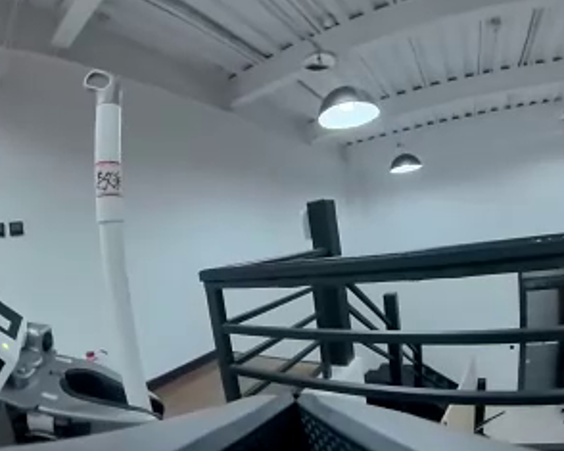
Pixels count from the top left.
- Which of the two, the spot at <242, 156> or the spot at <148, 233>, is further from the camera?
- It would be the spot at <242, 156>.
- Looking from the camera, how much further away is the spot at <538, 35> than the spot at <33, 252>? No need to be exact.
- The gap is 0.7m.
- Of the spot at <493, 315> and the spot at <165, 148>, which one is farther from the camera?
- It's the spot at <493, 315>.
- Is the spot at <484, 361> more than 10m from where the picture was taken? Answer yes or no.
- No
